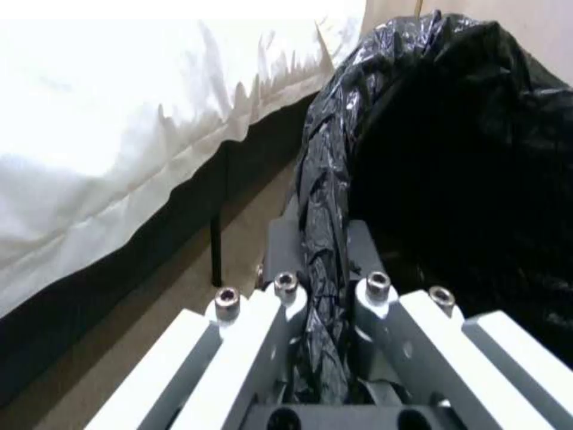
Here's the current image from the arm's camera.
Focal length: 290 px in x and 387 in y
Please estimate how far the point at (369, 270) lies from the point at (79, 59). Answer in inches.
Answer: 11.2in.
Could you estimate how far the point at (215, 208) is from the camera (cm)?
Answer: 61.7cm.
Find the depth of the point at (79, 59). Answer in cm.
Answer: 25.1cm.
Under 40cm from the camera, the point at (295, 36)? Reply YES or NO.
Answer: NO.
